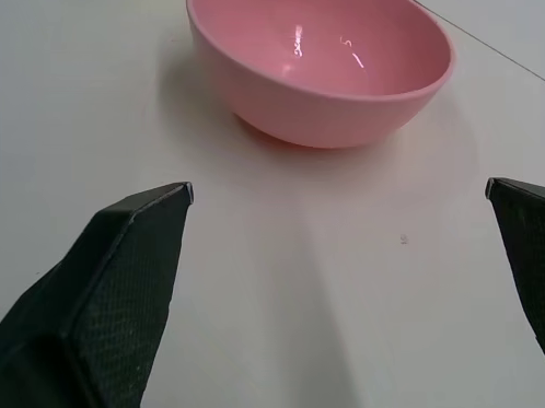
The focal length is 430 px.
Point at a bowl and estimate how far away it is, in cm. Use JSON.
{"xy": [320, 48], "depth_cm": 27.1}
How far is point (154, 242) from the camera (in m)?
0.080
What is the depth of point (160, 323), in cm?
8.1
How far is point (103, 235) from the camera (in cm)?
6.8
